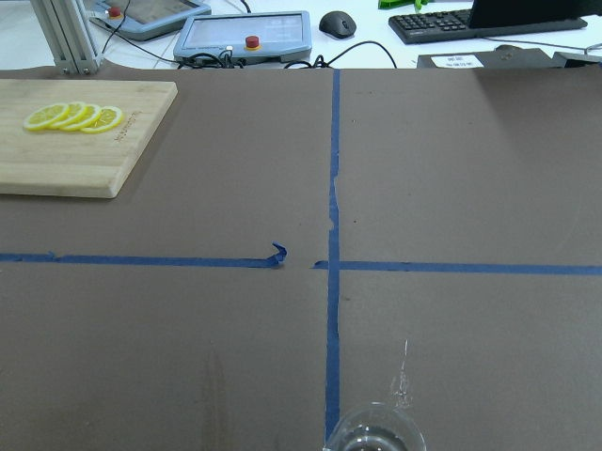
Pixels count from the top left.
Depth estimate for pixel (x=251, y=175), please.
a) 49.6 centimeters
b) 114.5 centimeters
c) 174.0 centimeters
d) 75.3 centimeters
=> a
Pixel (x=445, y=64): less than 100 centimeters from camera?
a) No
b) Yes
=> b
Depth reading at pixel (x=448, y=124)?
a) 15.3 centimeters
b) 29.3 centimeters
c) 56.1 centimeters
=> c
